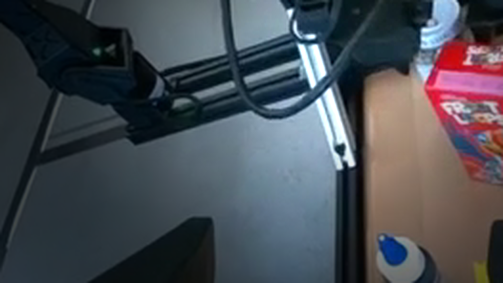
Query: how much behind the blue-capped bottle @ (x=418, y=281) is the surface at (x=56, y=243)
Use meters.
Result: 1.76m
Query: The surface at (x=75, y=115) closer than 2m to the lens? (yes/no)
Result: no
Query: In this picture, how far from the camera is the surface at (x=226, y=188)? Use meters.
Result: 1.87m
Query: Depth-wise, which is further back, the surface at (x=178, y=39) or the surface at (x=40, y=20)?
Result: the surface at (x=178, y=39)
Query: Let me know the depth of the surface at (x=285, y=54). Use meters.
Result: 0.67m
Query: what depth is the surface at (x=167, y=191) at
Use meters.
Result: 2.00m
